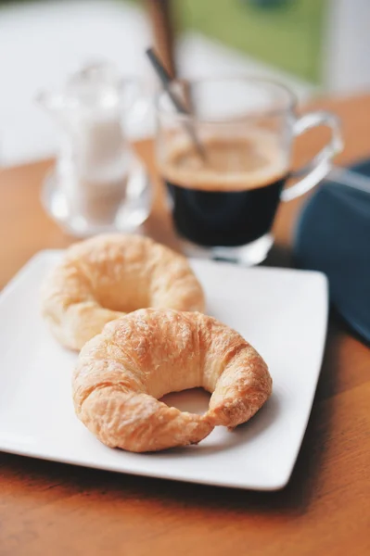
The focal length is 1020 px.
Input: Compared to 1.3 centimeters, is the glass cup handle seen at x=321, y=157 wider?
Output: yes
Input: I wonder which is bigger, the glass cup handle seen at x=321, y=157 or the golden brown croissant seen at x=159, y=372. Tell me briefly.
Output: The golden brown croissant wins.
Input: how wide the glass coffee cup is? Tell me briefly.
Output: I'd estimate 9.9 centimeters.
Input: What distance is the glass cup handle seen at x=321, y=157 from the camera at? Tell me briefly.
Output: Somewhere near 62.6 centimeters.
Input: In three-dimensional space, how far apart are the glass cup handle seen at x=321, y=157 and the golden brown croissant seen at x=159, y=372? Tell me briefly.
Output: Roughly 21.0 centimeters.
